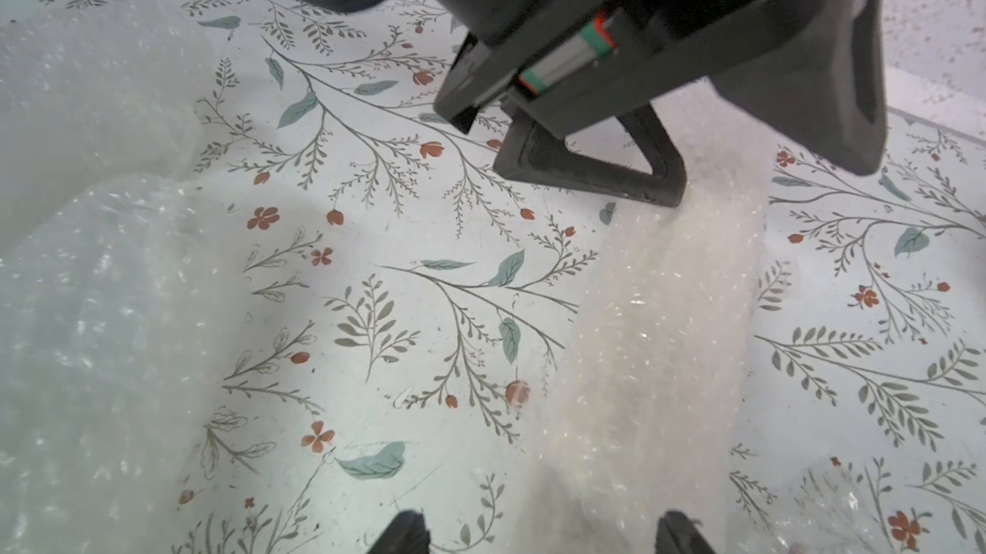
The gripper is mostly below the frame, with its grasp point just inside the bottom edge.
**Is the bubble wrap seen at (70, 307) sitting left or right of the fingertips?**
left

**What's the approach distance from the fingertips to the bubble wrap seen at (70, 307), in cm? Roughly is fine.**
5 cm

